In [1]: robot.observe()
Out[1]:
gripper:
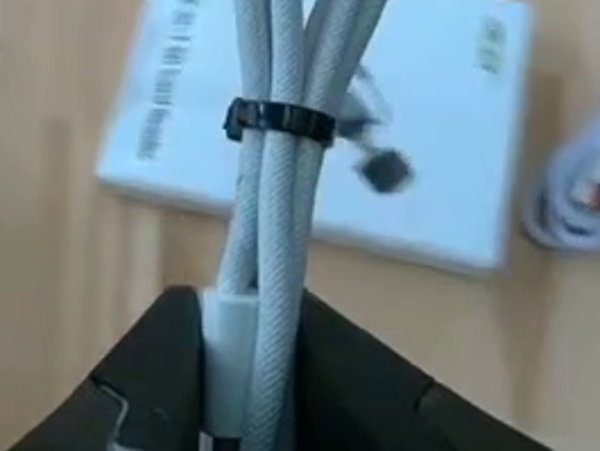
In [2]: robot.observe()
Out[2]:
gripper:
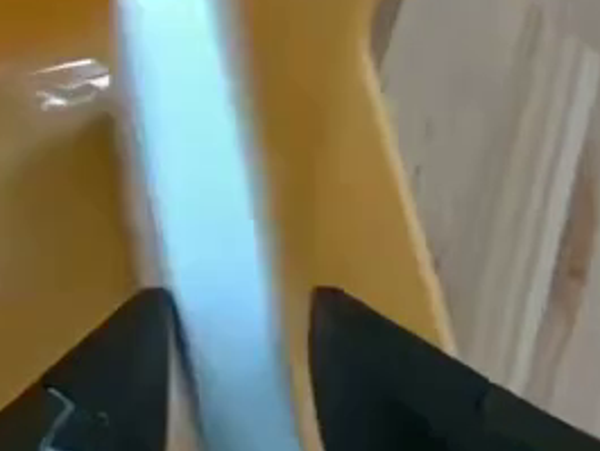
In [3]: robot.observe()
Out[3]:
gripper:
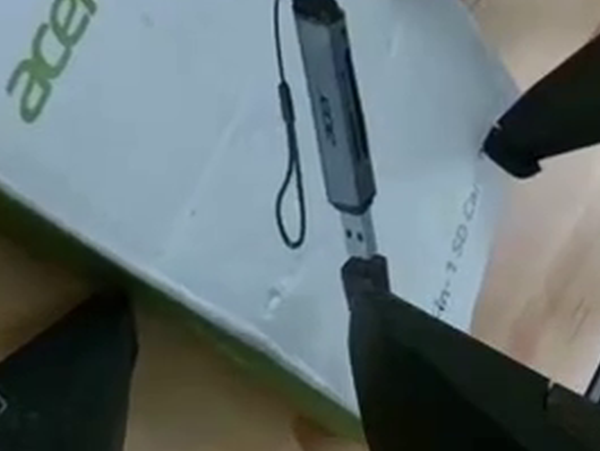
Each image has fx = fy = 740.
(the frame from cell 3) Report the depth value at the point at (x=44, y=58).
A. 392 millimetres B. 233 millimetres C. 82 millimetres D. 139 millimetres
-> C
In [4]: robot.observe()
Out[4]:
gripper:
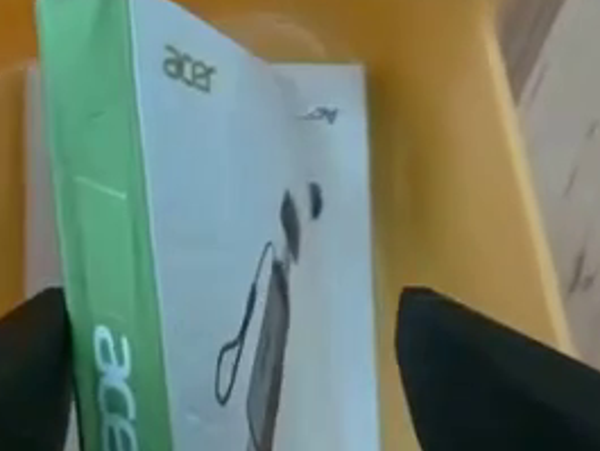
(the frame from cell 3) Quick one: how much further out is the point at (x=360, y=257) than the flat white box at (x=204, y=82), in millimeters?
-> 26 millimetres
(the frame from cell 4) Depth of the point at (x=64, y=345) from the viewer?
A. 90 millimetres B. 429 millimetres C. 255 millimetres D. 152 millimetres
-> A
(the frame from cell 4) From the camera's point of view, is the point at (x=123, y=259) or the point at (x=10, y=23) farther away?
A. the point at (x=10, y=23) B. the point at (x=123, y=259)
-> A
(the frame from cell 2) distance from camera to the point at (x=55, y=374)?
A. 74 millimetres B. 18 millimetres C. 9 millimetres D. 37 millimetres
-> A
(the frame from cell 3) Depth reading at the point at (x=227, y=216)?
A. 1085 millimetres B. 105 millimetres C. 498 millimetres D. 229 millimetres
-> B
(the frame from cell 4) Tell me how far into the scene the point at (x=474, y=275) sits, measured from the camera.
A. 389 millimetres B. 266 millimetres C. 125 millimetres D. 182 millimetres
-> D
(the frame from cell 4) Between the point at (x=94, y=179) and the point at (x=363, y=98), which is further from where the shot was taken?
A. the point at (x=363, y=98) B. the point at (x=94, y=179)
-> A
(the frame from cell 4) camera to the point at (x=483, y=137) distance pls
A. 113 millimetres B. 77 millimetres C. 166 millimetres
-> C
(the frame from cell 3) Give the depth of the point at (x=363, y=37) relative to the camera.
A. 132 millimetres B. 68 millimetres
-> A
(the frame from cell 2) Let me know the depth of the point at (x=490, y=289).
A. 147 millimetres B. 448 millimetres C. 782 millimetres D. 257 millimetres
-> D
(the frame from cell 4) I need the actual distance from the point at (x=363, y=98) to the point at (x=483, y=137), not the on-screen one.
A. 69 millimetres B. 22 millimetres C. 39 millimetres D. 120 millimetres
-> C
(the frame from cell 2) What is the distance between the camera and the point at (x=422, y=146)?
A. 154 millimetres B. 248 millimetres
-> B
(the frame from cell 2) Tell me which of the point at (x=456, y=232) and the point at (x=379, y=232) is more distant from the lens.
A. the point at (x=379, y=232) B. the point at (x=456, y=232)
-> B
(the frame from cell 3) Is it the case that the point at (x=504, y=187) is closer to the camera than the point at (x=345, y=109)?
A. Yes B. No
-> B
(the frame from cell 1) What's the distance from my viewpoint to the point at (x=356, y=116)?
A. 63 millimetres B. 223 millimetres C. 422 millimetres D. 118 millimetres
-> B
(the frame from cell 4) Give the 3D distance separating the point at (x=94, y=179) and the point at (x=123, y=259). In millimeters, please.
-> 11 millimetres
